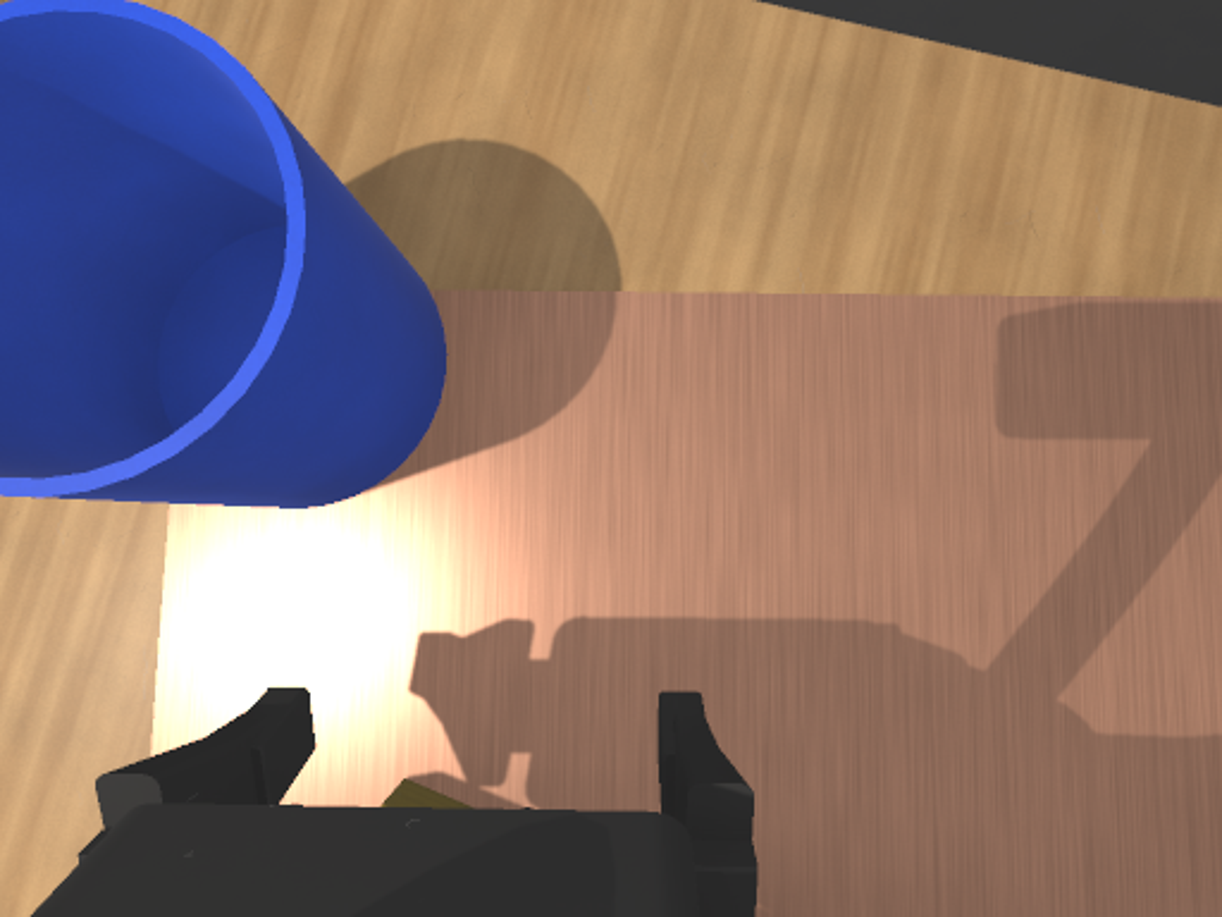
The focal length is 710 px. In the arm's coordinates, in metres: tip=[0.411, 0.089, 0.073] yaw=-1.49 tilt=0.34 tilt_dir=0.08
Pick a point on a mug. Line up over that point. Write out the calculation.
Mug: pixel (189, 280)
Going straight down, the gripper lands at: (513, 680)
Error right in the image ≈ -0.095 m
Error up in the image ≈ 0.113 m
Image right, in the arm's axes = (cos(yaw), sin(yaw)) = (cos(-1.49), sin(-1.49)) = (0.081, -0.997)
Image up, in the arm's axes = (-sin(yaw), cos(yaw)) = (0.997, 0.081)
Move = error right × image right + error up × image up = -0.095 × (0.081, -0.997) + 0.113 × (0.997, 0.081) = (0.105, 0.104) m
Target = tip + move = (0.411, 0.089) + (0.105, 0.104) = (0.516, 0.193) m
Distance to move = √(0.105² + 0.104²) = 0.148 m
Lined up to begin with (within 0.02 m)? 0.148 ≥ 0.02, so no
